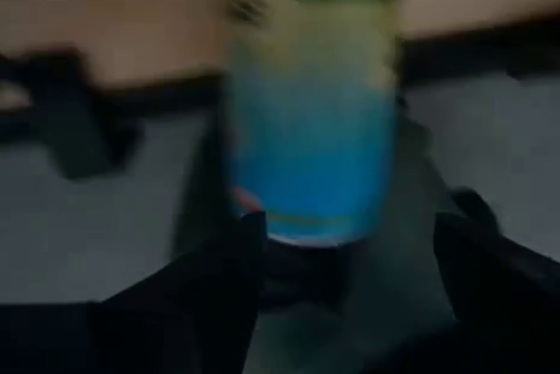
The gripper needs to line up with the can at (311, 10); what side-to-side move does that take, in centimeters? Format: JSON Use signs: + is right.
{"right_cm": -1.3}
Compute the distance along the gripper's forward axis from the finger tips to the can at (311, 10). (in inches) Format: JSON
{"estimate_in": 1.7}
